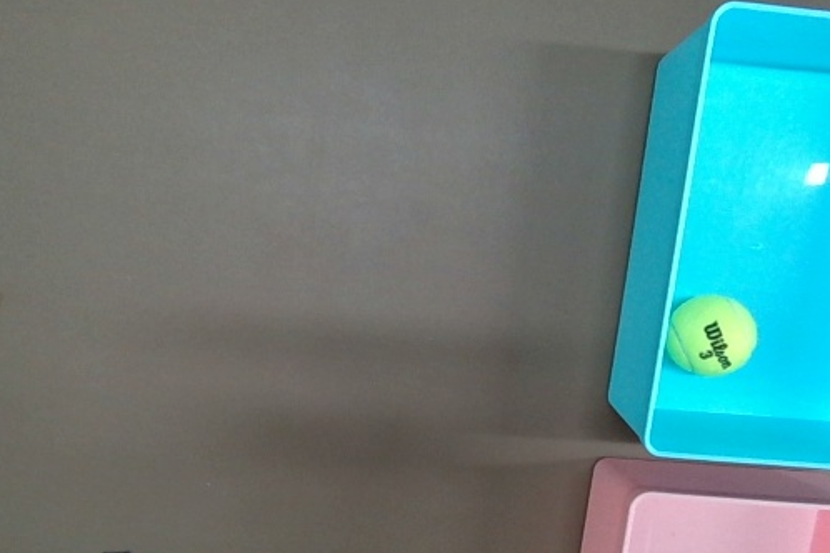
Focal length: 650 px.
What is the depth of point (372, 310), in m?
0.558
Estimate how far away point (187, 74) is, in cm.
52.0
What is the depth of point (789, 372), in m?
0.575
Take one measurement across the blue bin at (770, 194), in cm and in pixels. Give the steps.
Physical span ≈ 32.4 cm
Edges: (753, 462), (780, 6)
Span in the image = √((780 - 753)² + (462 - 6)²) = 457 px
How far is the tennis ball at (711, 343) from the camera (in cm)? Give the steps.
Physical span ≈ 6.5 cm
Edges: (711, 295), (711, 375)
Span in the image = 375 - 295 = 80 px
Depth = focal length × physical span / span in the image = 650 × 6.5 / 80 = 52.8 cm
